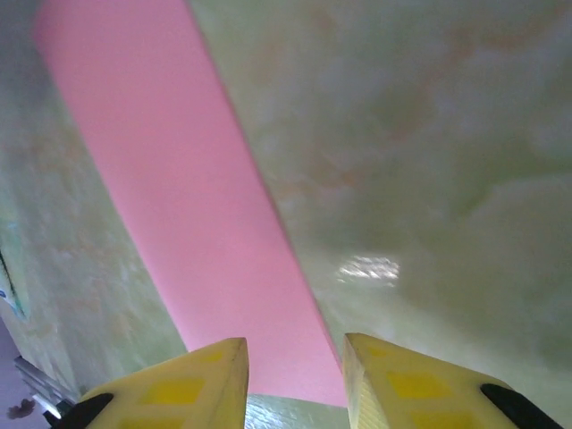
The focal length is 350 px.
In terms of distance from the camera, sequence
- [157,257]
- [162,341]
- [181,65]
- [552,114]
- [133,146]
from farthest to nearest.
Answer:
[162,341], [157,257], [133,146], [181,65], [552,114]

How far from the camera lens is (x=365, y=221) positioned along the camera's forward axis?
10.0cm

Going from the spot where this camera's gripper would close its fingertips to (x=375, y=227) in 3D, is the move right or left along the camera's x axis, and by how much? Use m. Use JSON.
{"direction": "right", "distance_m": 0.023}

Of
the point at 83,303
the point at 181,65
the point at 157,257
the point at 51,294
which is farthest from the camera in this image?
the point at 51,294

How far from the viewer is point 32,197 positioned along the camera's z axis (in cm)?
25.7

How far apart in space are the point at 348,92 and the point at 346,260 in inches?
1.96

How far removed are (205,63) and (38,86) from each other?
0.134 metres

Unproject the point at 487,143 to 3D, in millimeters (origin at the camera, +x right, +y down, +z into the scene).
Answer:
(43, -16, 75)

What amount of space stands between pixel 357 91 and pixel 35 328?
0.495 metres

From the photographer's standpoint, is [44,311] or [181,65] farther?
[44,311]

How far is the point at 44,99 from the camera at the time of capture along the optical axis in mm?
190

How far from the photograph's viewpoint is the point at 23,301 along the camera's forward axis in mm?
403

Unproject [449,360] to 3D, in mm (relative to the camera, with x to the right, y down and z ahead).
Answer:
(47, 42, 100)

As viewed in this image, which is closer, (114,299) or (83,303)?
(114,299)

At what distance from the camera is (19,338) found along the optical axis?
1.659 ft

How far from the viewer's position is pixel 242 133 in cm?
11.5

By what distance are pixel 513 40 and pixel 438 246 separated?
4.8cm

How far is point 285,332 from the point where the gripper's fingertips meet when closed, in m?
0.047

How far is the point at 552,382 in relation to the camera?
0.085 m

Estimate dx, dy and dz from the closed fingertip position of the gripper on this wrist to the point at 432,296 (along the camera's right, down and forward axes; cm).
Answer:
(3.8, -1.4, 0.3)

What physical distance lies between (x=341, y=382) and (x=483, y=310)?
6.4cm

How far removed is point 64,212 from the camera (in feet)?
0.755

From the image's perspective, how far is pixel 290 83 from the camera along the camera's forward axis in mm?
98

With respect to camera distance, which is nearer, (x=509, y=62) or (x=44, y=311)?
(x=509, y=62)

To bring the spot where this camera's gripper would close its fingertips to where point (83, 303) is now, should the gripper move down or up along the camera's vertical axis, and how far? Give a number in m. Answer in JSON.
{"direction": "down", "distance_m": 0.034}

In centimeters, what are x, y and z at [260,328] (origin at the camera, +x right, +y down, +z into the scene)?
(-1.2, 4.8, 14.7)
